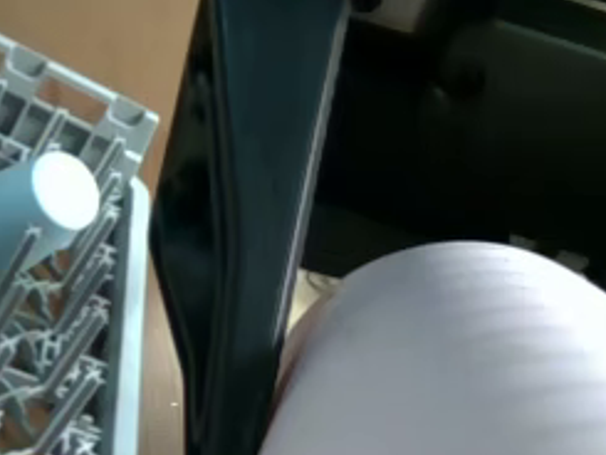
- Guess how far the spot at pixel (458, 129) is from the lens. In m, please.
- Around 0.149 meters.
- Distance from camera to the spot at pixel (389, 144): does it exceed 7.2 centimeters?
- yes
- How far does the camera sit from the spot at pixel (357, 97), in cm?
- About 15.0 centimeters from the camera.
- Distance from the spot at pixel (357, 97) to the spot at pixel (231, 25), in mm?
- Somewhere around 38 millimeters.
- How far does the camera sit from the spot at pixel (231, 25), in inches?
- I'd say 4.7 inches.
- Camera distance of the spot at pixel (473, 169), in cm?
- Estimated at 15.4 centimeters.
